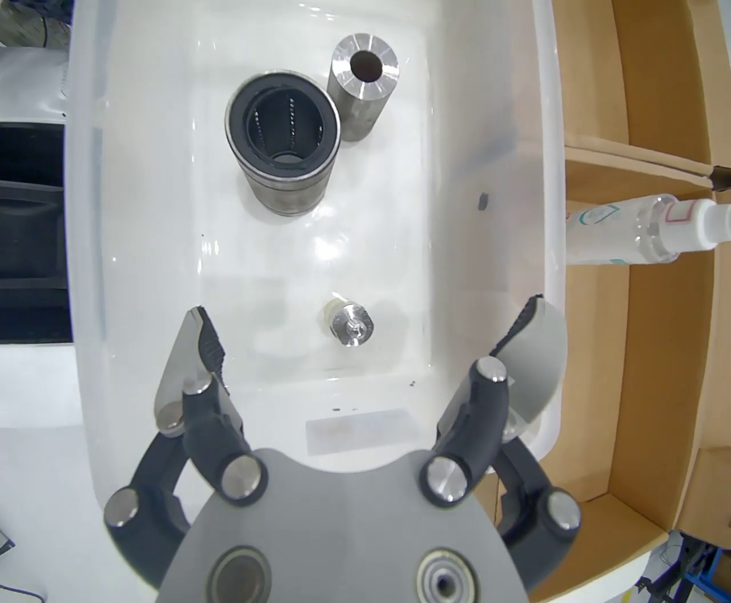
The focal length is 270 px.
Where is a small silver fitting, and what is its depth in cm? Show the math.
Location: (348, 324)
Edge pixels: (336, 337), (359, 304)
Span in pixels = √((359 - 336)² + (337 - 304)²) = 40 px
Physical span ≈ 2.4 cm
Depth = focal length · physical span / span in pixels = 270 · 2.4 / 40 = 16.2 cm
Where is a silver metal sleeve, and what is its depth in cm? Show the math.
Location: (361, 85)
Edge pixels: (328, 82), (392, 92)
Span in pixels = √((392 - 328)² + (92 - 82)²) = 65 px
Physical span ≈ 3.6 cm
Depth = focal length · physical span / span in pixels = 270 · 3.6 / 65 = 15.0 cm
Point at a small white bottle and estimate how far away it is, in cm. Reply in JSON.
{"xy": [638, 227], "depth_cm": 13.7}
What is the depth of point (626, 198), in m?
0.22
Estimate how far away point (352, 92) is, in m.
0.14
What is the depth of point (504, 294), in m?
0.15
